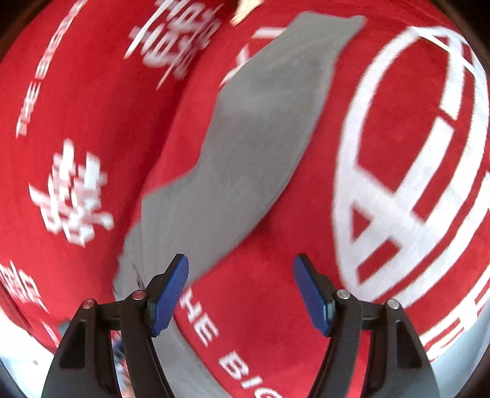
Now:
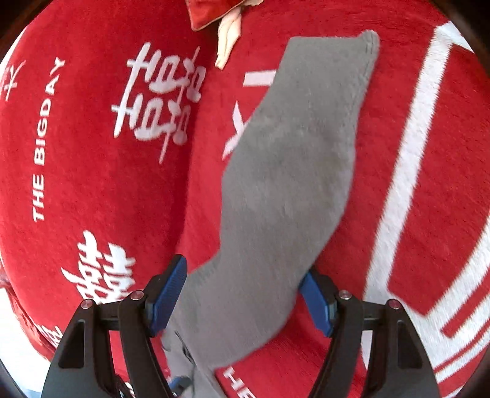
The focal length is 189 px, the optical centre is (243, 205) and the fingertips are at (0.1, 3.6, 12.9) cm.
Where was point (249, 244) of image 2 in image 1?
[234, 150]
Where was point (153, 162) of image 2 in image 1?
[151, 88]
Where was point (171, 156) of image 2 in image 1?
[167, 87]
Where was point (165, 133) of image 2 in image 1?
[168, 66]
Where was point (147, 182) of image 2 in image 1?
[140, 104]
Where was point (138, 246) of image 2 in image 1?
[114, 163]
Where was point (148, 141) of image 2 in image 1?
[152, 68]
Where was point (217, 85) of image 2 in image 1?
[229, 34]
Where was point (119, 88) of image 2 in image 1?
[142, 19]
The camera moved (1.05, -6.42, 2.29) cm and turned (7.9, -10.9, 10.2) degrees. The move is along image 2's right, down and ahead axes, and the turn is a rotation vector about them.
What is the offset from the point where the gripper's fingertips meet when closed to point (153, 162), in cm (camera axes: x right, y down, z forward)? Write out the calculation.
In image 1: (151, 88)
Lens distortion: too large to triangulate
Depth by eye ≈ 26.9 cm
Right of the camera ≈ -14.1 cm
Down from the camera ≈ -6.9 cm
From the fingertips = (right, down, depth) - fingertips = (-14.1, -6.9, 26.9) - (0.1, 3.6, 12.9) = (-14.2, -10.5, 14.0) cm
Between the fingers? no
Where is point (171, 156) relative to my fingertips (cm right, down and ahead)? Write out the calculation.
In image 1: (167, 87)
Lens distortion: too large to triangulate
Depth by eye ≈ 28.3 cm
Right of the camera ≈ -11.7 cm
Down from the camera ≈ -7.9 cm
From the fingertips = (right, down, depth) - fingertips = (-11.7, -7.9, 28.3) - (0.1, 3.6, 12.9) = (-11.8, -11.5, 15.4) cm
Between the fingers? no
